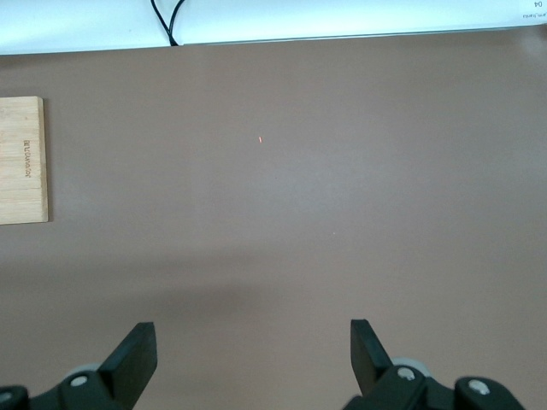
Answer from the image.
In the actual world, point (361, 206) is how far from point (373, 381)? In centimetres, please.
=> The distance is about 55.0 centimetres.
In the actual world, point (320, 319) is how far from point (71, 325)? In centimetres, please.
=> The distance is about 47.6 centimetres.
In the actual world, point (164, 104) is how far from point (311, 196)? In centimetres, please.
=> The distance is about 33.8 centimetres.
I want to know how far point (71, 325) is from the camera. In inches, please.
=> 24.6 inches from the camera.
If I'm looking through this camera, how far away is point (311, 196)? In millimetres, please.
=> 644 millimetres from the camera.
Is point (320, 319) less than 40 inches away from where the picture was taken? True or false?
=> True
